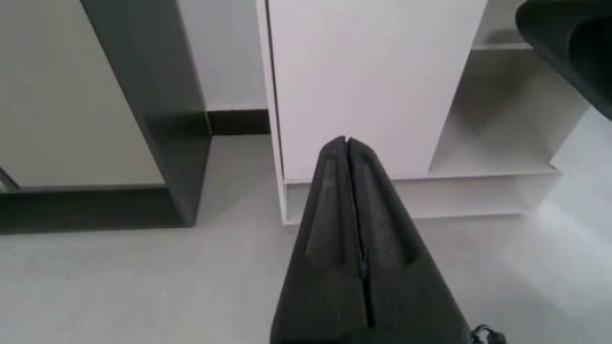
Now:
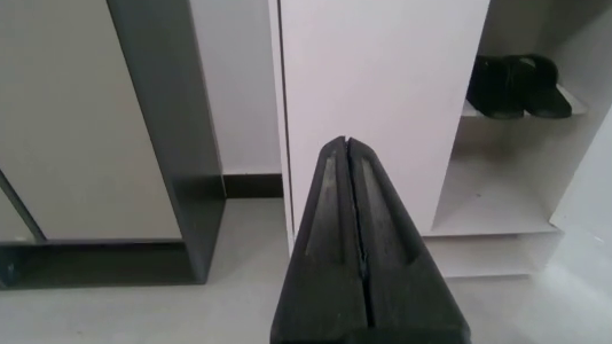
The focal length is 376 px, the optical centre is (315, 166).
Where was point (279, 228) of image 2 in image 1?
[268, 167]
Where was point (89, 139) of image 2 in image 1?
[47, 79]
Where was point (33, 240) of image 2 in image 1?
[4, 188]
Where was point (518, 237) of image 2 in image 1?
[515, 178]
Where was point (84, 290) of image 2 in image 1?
[68, 235]
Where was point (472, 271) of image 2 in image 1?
[465, 210]
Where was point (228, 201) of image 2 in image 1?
[214, 138]
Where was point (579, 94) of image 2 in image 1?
hidden
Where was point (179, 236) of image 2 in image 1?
[161, 182]
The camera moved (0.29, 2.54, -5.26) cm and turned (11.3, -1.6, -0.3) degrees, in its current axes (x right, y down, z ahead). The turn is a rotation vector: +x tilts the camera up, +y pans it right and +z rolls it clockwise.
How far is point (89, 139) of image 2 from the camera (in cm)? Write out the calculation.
In image 1: (47, 79)
Lens distortion: small
Without the rotation = (47, 79) rotated by (-11.3, 1.6, 0.3) degrees = (69, 154)
Disparity in x = 69 - 89 = -20 px
Pixels from centre = 69 - 315 = -246 px
Depth = (focal length * move right - pixels from centre * move ahead) / disparity = (376 * 0.29 - (-246) * (-5.26)) / (-20) = (109.04 - 1293.96) / (-20) = -1184.92 / (-20) = 59.2 cm
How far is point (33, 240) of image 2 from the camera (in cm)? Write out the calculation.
In image 1: (4, 188)
Lens distortion: small
Without the rotation = (4, 188) rotated by (-11.3, 1.6, 0.3) degrees = (12, 261)
Disparity in x = 12 - 33 = -21 px
Pixels from centre = 12 - 315 = -303 px
Depth = (focal length * move right - pixels from centre * move ahead) / disparity = (376 * 0.29 - (-303) * (-5.26)) / (-21) = (109.04 - 1593.78) / (-21) = -1484.74 / (-21) = 70.7 cm
